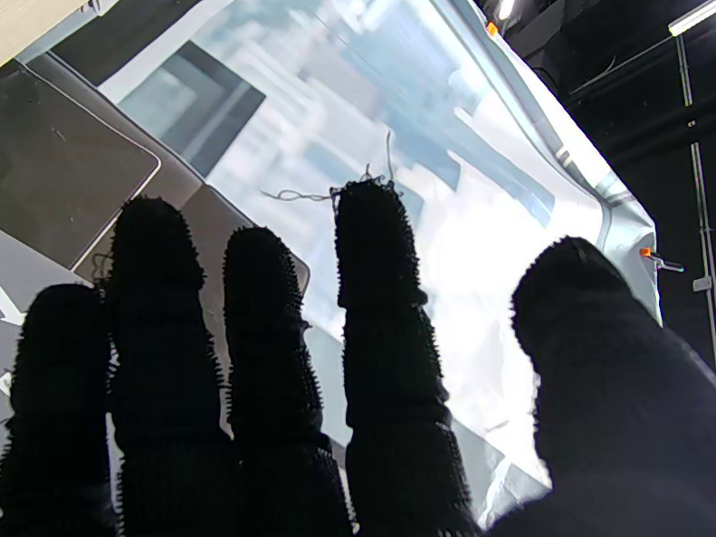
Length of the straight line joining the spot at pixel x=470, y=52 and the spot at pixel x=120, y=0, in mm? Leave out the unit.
650
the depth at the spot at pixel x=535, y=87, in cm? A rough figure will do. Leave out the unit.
105
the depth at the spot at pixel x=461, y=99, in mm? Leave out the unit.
996
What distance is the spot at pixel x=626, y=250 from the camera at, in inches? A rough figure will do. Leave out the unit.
47
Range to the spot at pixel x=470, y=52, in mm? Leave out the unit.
985
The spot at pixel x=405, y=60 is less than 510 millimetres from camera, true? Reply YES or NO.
NO
